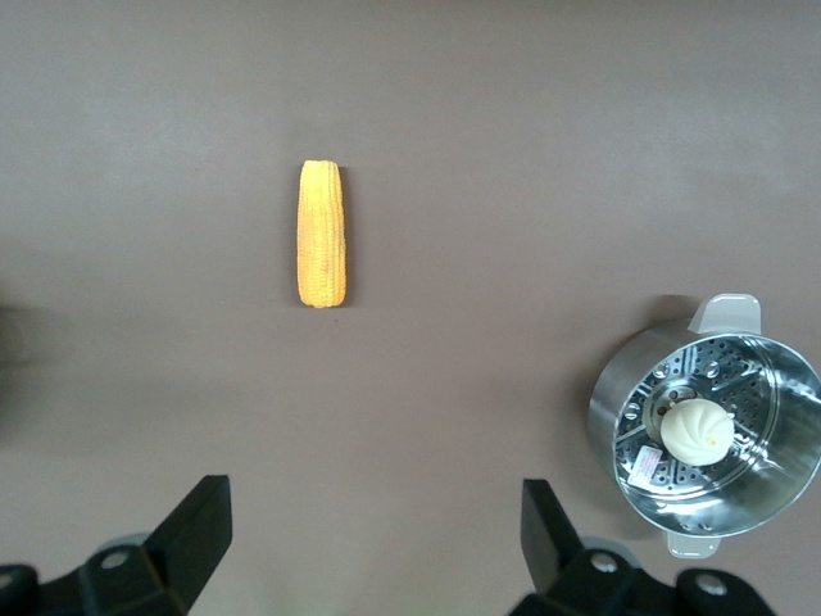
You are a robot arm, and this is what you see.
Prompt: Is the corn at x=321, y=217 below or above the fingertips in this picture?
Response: above

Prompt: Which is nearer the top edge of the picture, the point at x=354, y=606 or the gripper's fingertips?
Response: the gripper's fingertips

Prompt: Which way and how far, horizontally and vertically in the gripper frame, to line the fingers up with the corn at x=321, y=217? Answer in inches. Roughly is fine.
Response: 3 left, 4 up

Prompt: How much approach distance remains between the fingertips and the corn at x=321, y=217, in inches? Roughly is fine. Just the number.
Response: 14

